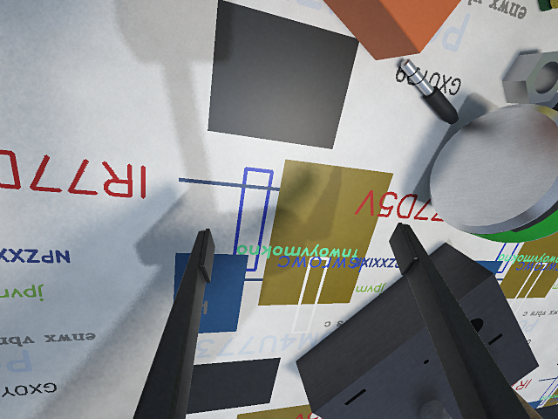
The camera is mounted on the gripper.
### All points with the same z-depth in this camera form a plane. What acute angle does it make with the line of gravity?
63 degrees

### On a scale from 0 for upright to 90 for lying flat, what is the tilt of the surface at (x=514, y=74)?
0 degrees

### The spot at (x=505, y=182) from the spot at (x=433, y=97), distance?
7.0 cm

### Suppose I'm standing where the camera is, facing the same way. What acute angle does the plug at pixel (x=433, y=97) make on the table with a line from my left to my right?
37 degrees

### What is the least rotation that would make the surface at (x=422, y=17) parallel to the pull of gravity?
90 degrees

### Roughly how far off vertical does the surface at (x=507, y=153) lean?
0 degrees

